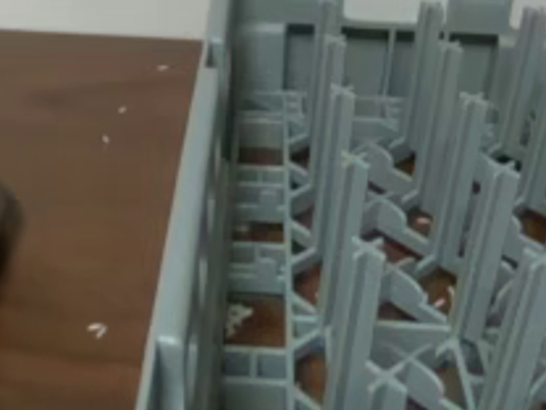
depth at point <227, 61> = 36.5 cm
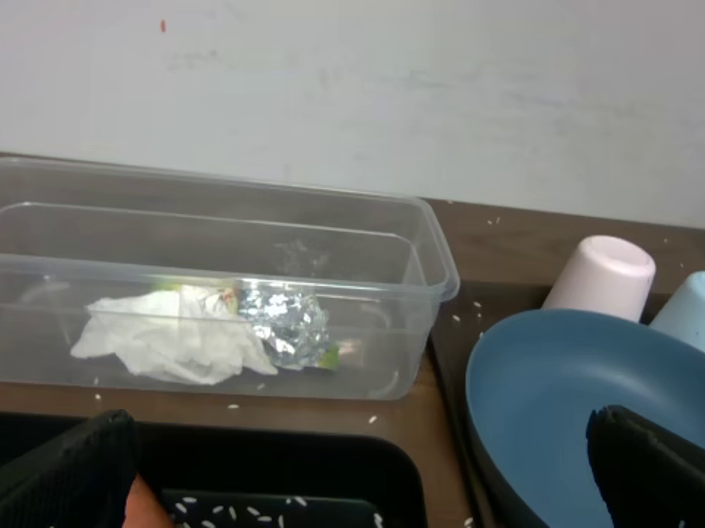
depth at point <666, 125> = 56.8 cm
